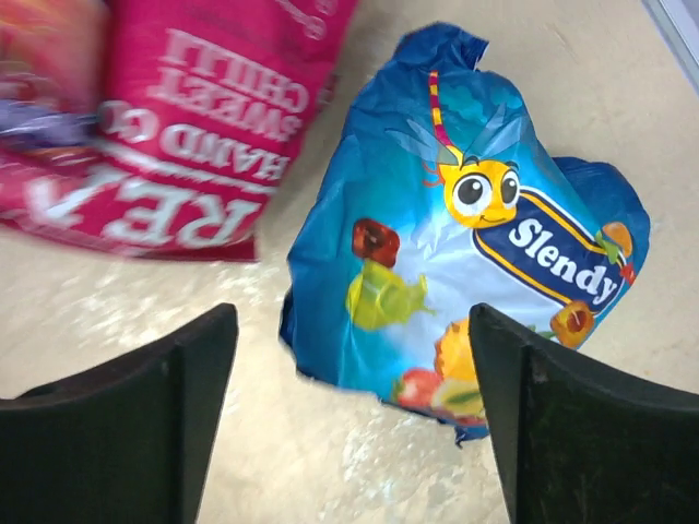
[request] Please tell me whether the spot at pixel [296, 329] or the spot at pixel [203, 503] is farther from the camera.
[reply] the spot at pixel [203, 503]
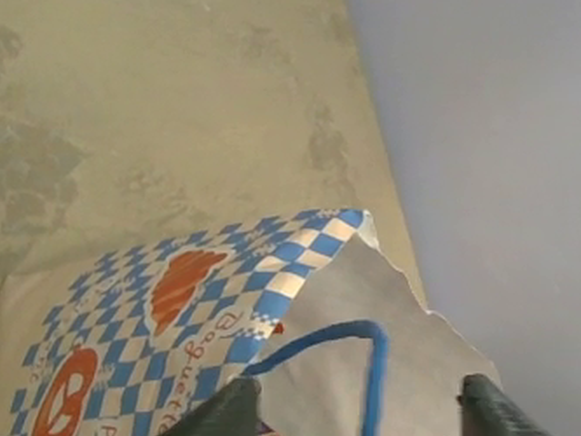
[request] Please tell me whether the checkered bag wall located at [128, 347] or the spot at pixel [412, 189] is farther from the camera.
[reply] the spot at pixel [412, 189]
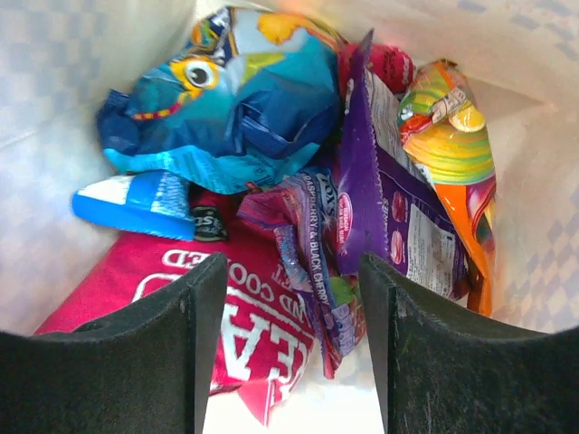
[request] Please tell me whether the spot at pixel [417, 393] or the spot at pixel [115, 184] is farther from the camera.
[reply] the spot at pixel [115, 184]
